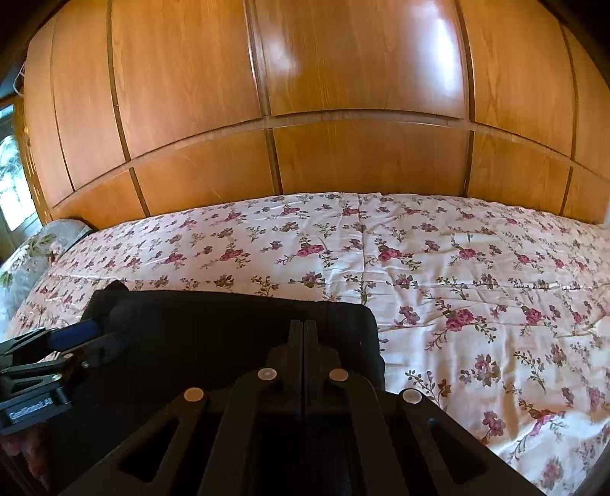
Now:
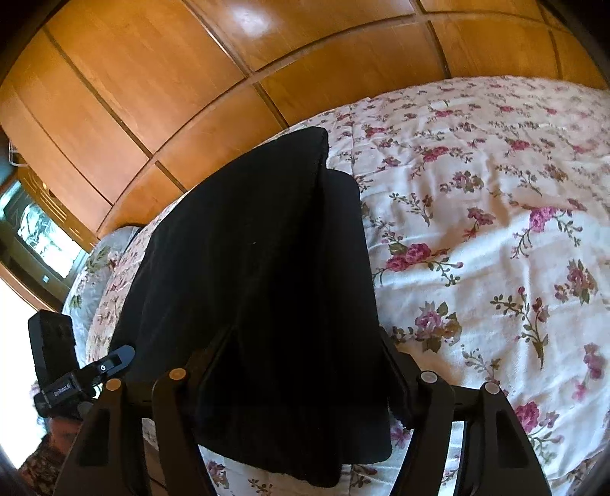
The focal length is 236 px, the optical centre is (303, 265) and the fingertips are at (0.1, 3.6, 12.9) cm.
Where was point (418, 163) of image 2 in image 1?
[440, 327]
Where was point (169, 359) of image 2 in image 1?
out of view
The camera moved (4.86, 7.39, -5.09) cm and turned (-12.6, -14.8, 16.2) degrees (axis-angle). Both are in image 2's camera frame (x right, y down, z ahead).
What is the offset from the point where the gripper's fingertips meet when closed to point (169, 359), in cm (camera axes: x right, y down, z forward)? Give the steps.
Match in image 1: out of view, so can't triangulate
Depth by eye ≈ 13.0 cm
Right of the camera ≈ -9.0 cm
Down from the camera ≈ 6.3 cm
Offset = (right, down, depth) − fingertips = (-9.0, 6.3, 13.0) − (0.1, 3.6, 12.9) = (-9.1, 2.7, 0.1) cm
Would closing now pinch that exact spot? no
